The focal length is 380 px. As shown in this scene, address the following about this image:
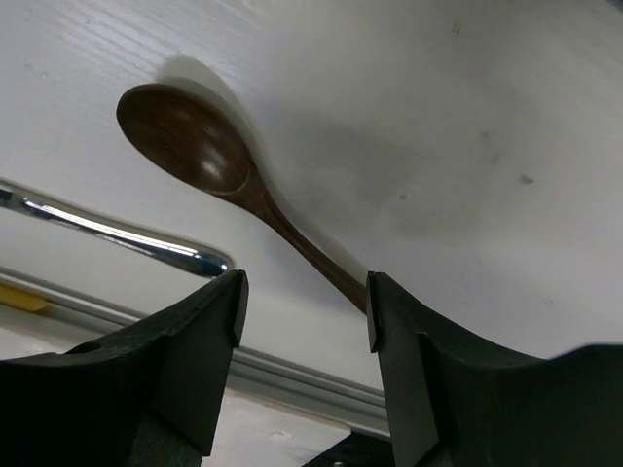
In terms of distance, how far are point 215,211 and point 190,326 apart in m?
0.08

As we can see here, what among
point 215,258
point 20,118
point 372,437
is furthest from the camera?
point 372,437

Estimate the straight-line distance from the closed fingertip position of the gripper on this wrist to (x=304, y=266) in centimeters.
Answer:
3.4

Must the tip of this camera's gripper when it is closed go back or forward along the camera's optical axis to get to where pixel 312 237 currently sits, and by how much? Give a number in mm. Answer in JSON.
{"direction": "forward", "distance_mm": 22}

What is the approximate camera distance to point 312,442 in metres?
0.29

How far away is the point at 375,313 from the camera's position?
0.449ft

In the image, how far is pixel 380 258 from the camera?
0.577 ft

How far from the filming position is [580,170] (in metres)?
0.14

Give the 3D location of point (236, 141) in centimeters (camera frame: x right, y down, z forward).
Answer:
(-3.0, -3.2, 13.7)

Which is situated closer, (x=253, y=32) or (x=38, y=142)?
(x=253, y=32)

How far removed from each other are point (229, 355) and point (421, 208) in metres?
0.09

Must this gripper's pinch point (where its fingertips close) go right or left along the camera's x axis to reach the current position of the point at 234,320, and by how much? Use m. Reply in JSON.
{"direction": "left", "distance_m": 0.025}

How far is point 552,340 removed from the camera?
0.676ft

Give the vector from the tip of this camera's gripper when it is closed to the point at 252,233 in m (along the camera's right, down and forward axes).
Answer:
(-0.024, -0.018, 0.023)

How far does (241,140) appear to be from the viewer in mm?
140

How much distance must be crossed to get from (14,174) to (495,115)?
192 mm

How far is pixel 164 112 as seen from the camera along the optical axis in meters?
0.12

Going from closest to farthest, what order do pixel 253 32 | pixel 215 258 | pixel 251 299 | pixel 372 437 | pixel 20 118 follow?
pixel 253 32, pixel 20 118, pixel 215 258, pixel 251 299, pixel 372 437

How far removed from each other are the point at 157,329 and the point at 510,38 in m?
0.13

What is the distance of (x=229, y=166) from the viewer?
0.459ft

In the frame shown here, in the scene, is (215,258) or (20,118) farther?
(215,258)

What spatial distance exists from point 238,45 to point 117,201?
0.294 ft

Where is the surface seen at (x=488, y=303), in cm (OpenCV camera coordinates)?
(8.4, 3.6, 19.0)

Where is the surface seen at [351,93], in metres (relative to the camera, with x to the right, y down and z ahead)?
(0.011, -0.046, 0.129)

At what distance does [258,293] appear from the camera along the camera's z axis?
0.20 meters

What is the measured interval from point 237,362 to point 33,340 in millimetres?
123

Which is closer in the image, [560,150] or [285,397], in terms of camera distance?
[560,150]
